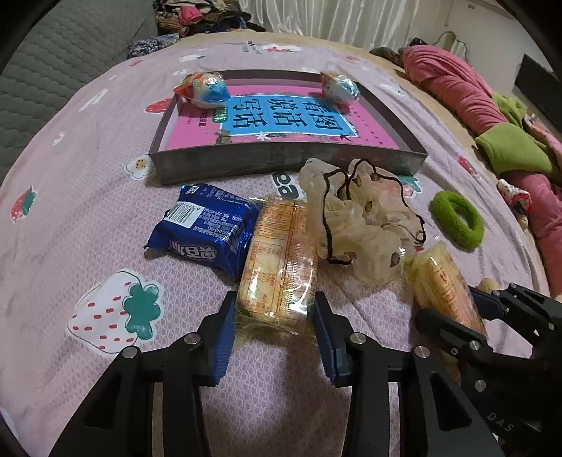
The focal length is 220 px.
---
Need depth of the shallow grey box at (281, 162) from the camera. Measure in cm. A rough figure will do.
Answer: 19
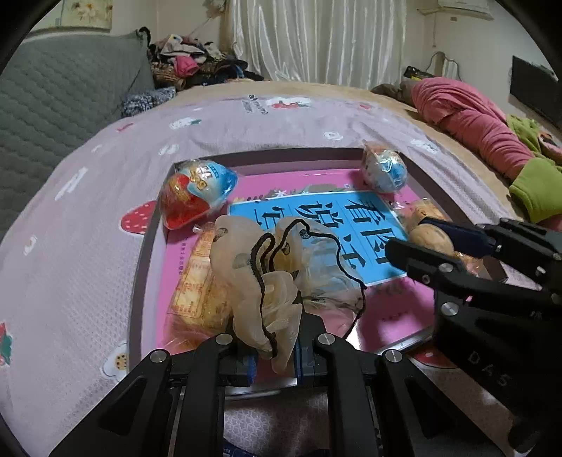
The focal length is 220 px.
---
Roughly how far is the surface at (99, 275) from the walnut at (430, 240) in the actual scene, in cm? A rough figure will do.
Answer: 25
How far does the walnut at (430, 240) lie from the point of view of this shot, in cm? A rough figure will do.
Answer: 10
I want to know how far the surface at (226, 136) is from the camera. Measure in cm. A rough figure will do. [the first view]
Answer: 21
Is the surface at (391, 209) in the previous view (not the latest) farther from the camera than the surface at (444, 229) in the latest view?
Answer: yes
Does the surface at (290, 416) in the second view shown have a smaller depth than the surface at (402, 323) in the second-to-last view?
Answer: yes
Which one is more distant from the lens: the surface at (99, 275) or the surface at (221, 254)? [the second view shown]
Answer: surface at (99, 275)
